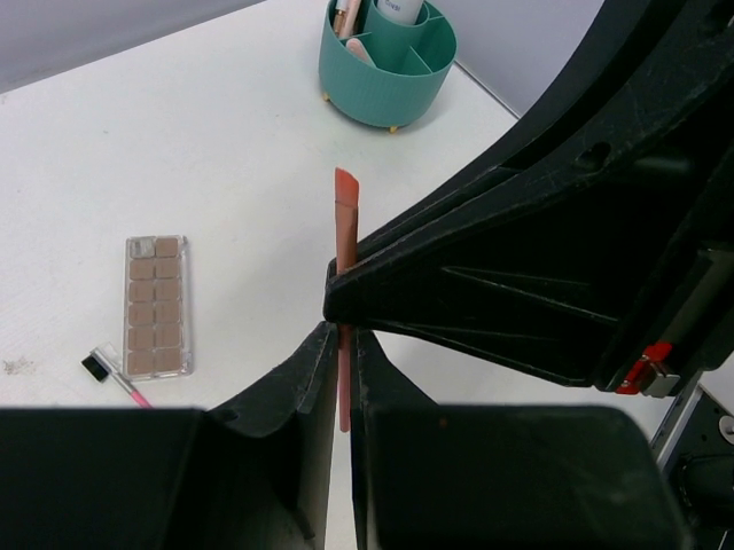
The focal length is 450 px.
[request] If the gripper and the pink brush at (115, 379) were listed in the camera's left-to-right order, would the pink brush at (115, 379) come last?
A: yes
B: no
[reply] B: no
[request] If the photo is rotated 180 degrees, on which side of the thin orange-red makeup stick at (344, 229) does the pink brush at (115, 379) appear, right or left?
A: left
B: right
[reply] B: right
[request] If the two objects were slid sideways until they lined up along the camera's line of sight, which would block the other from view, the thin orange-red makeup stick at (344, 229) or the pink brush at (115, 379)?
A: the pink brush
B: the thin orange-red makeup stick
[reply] B: the thin orange-red makeup stick
